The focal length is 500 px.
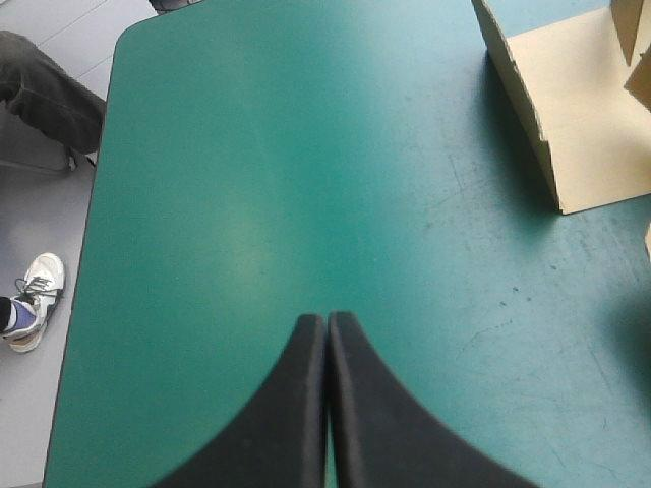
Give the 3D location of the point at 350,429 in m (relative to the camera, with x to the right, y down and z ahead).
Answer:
(0.004, 0.030, 0.072)

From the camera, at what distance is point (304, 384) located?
0.278 feet

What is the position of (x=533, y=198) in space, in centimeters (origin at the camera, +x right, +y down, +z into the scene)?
(15.6, -1.5, 37.2)

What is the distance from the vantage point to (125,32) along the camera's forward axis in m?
0.619

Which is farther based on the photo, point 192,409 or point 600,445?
point 192,409

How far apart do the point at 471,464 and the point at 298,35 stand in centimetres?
51.9

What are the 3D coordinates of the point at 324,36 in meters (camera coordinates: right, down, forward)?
(0.004, -0.188, 0.518)

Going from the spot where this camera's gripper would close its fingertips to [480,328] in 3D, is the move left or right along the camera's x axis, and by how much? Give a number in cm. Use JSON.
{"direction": "right", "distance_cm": 10.5}

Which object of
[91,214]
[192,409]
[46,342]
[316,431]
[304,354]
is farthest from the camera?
[46,342]

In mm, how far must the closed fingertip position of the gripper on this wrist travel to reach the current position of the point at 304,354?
26

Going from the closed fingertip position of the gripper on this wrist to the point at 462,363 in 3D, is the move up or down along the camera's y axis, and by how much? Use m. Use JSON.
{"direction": "down", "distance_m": 0.063}

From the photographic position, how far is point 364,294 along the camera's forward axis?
37.2 centimetres

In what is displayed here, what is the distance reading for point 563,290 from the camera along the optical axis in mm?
336

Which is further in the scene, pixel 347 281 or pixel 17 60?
pixel 17 60

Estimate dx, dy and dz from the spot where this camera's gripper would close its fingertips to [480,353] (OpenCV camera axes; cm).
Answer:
(10.3, 5.7, 21.1)

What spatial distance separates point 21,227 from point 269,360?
5.623 feet

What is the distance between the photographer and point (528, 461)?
297mm

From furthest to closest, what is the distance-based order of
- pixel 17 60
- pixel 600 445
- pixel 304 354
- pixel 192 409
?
pixel 17 60
pixel 192 409
pixel 600 445
pixel 304 354

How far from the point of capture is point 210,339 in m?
0.390

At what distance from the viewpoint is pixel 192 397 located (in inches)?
14.64

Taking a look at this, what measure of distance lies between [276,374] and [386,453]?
2.9 centimetres

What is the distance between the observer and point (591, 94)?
1.306 ft

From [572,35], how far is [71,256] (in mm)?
1595

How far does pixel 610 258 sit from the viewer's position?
13.29 inches

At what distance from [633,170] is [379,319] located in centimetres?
20.8

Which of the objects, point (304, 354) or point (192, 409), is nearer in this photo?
point (304, 354)

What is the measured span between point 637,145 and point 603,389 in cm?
17.9
